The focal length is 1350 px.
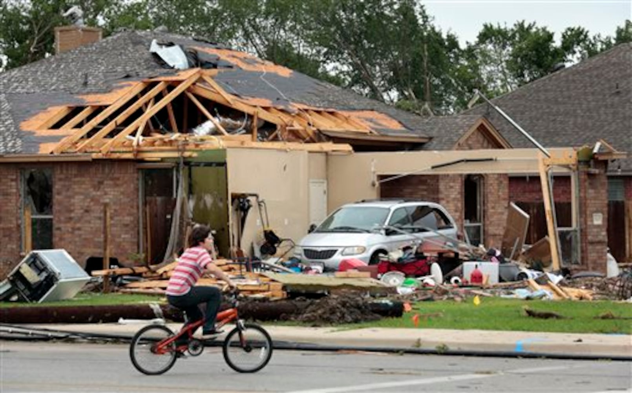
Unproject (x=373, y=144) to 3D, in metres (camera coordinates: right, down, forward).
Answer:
(1.53, -1.39, 35.78)

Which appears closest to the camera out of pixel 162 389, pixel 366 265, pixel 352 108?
pixel 162 389

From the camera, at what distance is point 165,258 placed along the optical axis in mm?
29078

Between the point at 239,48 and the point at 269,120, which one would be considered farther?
the point at 239,48

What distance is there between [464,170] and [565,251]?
3043 mm

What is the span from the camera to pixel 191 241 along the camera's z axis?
50.8 feet

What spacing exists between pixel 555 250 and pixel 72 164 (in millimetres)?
10675

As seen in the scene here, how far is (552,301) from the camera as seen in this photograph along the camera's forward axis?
72.7 feet

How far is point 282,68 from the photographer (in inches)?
1567

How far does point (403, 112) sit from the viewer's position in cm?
4050

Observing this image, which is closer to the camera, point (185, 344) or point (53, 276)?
point (185, 344)

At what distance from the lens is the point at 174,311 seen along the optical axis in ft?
66.6

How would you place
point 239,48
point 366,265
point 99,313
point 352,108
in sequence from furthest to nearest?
1. point 239,48
2. point 352,108
3. point 366,265
4. point 99,313

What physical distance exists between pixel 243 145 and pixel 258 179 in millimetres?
917

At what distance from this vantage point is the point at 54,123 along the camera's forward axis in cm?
3186

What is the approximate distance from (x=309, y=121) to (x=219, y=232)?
18.1ft

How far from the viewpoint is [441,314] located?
20469 mm

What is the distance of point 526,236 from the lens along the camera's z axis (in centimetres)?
3691

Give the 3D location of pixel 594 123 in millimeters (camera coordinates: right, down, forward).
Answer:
(9453, -2485, 45719)

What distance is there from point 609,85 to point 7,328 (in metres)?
32.3

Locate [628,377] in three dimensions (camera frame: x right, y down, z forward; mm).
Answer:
(3389, 1957, 14617)

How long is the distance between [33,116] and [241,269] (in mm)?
8605

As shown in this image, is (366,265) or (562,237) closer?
(366,265)
